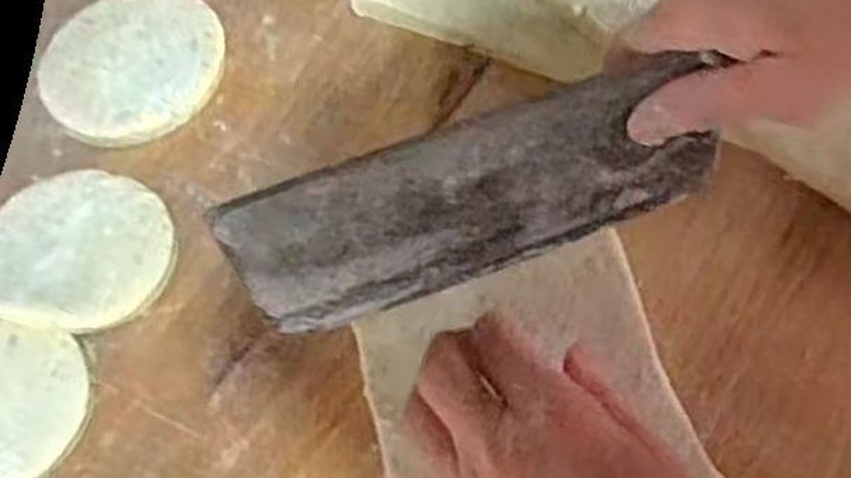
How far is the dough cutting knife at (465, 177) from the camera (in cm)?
35.4
